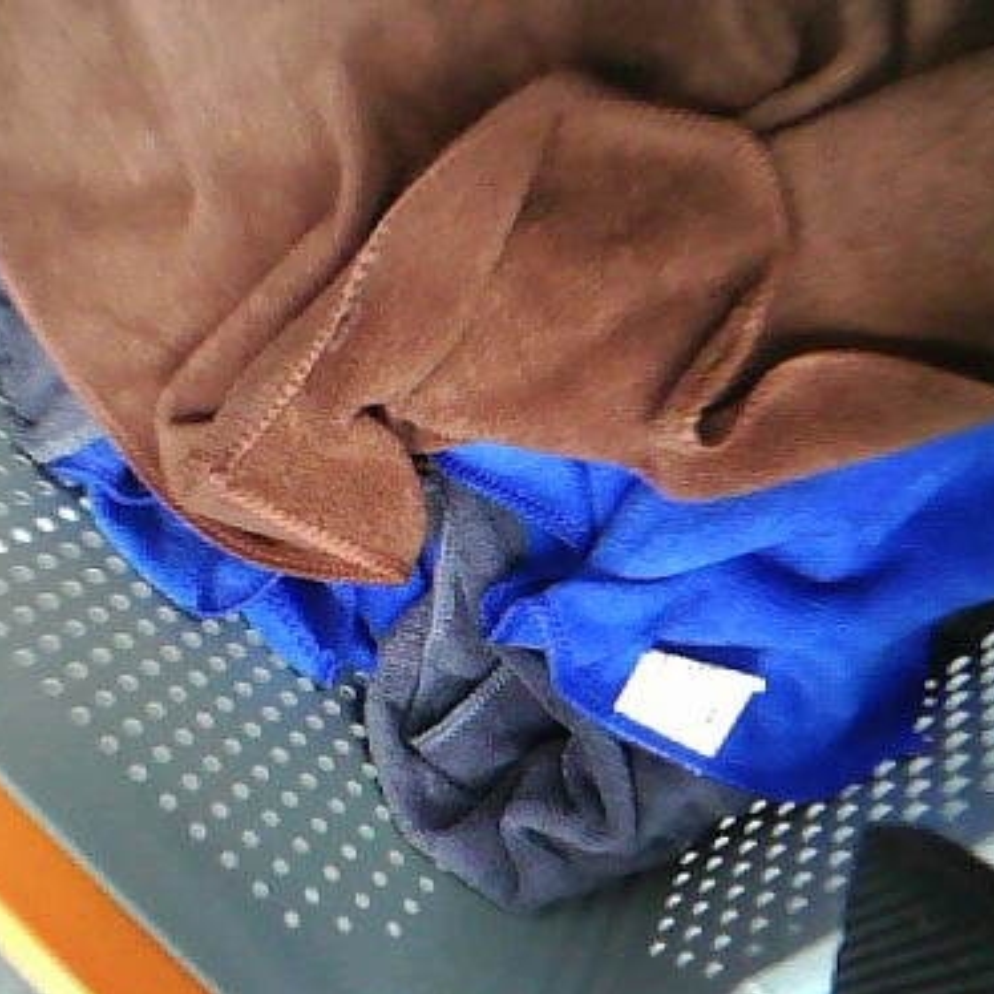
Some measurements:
Pretend the robot grabs the brown towel at 540,240 and brings it to the grey perforated basket at 144,772. Does the gripper carry it left or right in the frame?
=> Left.
The white tag at 687,702 is the destination. Which way should the grey perforated basket at 144,772 be pushed: left or right?
=> Right.
To get to the dark grey cloth at 500,772, what vertical direction in the photo does the brown towel at 540,240 need to move in?
=> Down.
